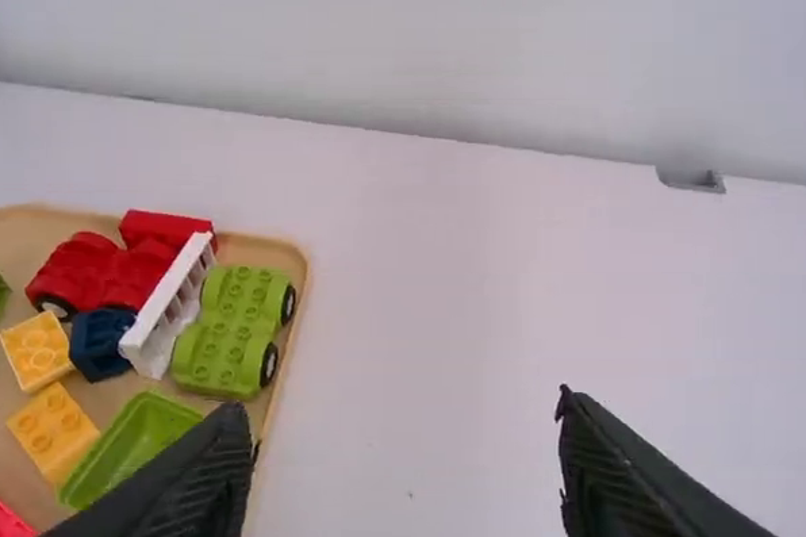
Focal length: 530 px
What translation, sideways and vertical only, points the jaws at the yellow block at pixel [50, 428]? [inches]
Left 7.9 in and down 6.2 in.

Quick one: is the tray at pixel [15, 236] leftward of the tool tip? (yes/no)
Yes.

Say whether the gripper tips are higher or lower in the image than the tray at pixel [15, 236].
Lower.

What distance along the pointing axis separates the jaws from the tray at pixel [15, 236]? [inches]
11.7 in.

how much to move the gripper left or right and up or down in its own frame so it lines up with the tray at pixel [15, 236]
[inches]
Left 12.0 in and down 4.3 in.

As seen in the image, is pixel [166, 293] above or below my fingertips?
Above.

